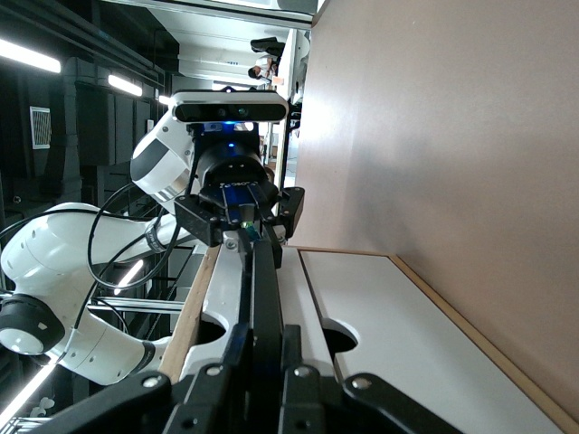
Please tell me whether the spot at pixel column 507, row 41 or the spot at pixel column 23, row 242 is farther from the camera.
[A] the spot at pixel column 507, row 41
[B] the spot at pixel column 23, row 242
[B]
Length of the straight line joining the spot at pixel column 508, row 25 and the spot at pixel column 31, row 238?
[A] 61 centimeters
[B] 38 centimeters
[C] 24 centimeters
[A]
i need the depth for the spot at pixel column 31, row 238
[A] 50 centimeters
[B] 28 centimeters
[A]
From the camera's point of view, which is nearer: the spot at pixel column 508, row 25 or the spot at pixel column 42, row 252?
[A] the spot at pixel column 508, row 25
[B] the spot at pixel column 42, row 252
[A]
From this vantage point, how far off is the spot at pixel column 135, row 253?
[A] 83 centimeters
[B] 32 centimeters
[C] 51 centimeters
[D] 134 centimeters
[C]
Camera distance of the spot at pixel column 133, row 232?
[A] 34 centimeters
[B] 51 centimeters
[B]
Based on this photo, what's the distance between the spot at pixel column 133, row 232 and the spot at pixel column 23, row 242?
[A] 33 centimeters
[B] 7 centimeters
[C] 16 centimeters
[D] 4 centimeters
[C]
